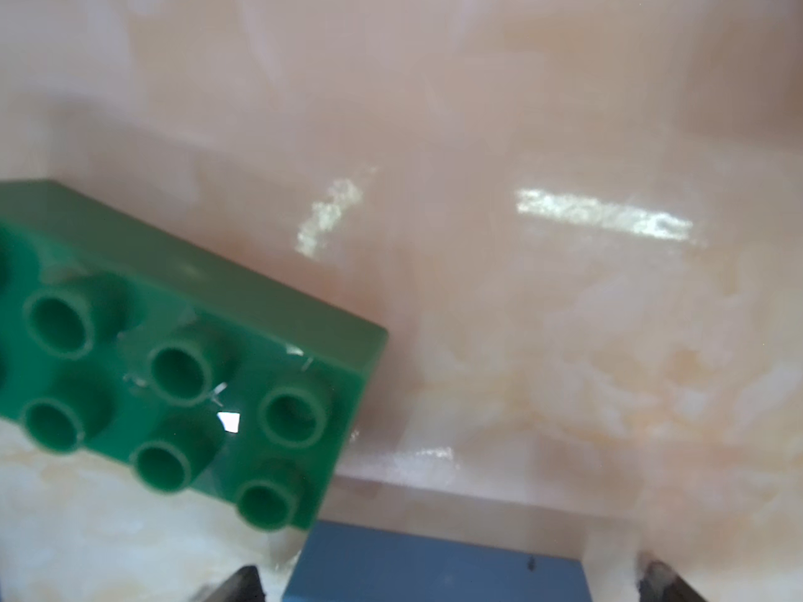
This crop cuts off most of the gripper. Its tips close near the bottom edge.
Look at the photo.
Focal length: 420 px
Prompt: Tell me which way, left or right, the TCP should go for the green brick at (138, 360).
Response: left

